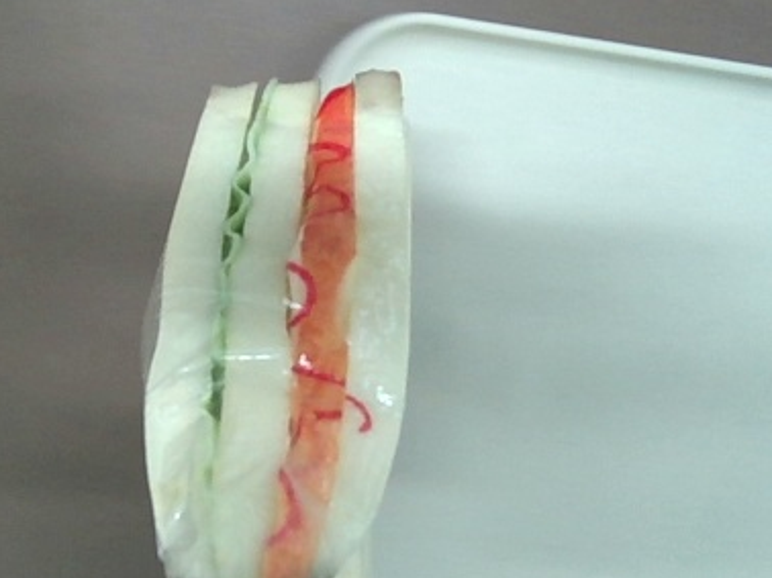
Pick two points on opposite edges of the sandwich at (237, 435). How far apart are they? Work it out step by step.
Actual span ≈ 4.3 cm
Opposite edges: (146, 435), (399, 435)
Apparent span = 399 - 146 = 253 px
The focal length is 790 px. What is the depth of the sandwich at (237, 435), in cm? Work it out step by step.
Depth = focal length × actual span / apparent span = 790 × 4.3 / 253 = 13.4 cm
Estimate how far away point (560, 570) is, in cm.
31.9
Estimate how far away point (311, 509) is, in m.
0.128
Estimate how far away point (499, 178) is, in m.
0.271
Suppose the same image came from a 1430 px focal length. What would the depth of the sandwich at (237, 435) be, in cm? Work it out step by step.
Depth = focal length × actual span / apparent span = 1430 × 4.3 / 253 = 24.3 cm
